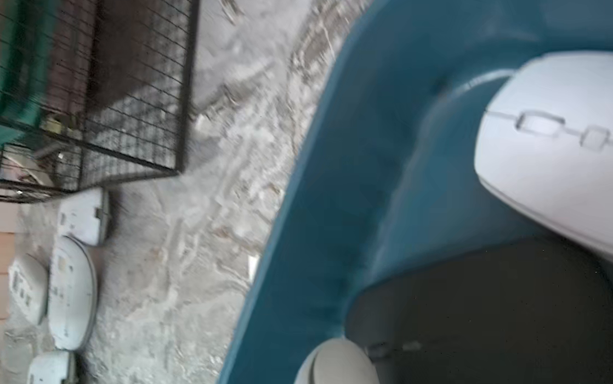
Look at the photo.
[request] i need the depth for the point at <419, 87>
[reply] Roughly 16.8 centimeters.
[request] Can you tell if the point at <119, 40> is more than 20 centimeters away from the camera? Answer yes or no.
[reply] Yes.
[request] camera-to-point at <229, 164> minus camera-to-point at <319, 290>?
[reply] Roughly 11.0 centimeters.
[request] Can you measure the point at <373, 165> to the point at <419, 87>?
[reply] Roughly 3.9 centimeters.
[request] For the point at <415, 90> and the point at <34, 204>, which is farther from the camera?
[reply] The point at <34, 204>.
